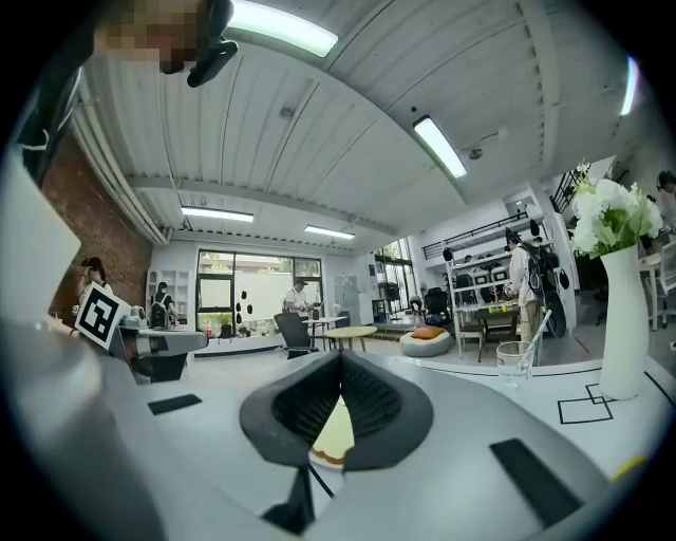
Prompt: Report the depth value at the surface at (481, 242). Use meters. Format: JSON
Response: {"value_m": 2.55}

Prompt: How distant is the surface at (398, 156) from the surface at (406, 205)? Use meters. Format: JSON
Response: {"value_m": 1.35}

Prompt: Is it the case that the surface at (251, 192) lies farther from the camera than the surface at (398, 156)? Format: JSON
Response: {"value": true}

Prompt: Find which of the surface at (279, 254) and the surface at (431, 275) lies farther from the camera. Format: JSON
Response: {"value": "surface at (431, 275)"}

